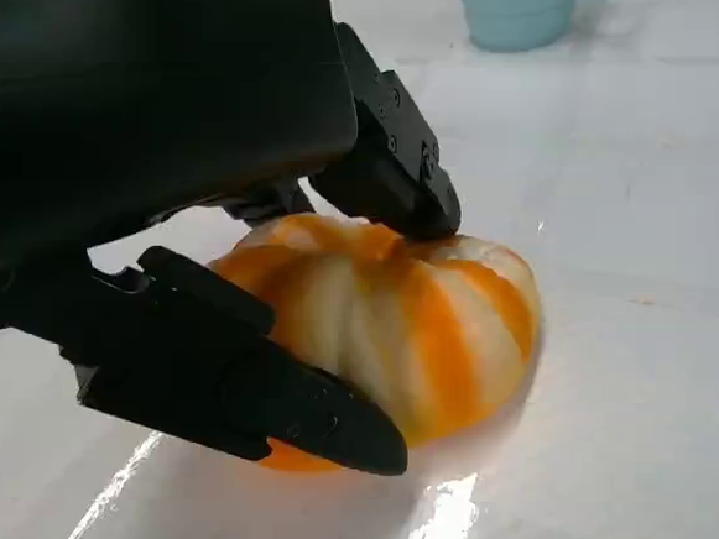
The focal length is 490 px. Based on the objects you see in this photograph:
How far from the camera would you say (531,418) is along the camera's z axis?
13.7cm

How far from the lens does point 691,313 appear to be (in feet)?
0.498

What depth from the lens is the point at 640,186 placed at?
20.0 cm

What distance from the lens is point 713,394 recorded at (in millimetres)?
132

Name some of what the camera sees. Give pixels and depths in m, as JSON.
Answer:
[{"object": "orange-striped bread", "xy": [397, 324], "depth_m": 0.119}]

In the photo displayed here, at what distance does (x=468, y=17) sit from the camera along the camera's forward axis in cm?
32.1

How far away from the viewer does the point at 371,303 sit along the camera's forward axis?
0.119 meters

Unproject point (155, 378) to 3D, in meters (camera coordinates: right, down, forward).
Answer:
(-0.033, 0.018, 0.078)

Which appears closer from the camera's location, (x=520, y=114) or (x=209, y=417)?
(x=209, y=417)

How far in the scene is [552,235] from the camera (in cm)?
18.8

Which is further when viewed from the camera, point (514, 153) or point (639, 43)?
point (639, 43)

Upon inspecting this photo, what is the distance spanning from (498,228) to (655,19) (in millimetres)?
230

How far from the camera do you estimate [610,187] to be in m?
0.203

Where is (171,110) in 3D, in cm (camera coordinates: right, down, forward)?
(-2.4, -2.0, 6.3)

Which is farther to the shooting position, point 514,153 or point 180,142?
point 514,153

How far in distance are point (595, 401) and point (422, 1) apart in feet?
1.255

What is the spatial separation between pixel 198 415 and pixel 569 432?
10.1 centimetres

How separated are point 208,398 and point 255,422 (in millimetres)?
10
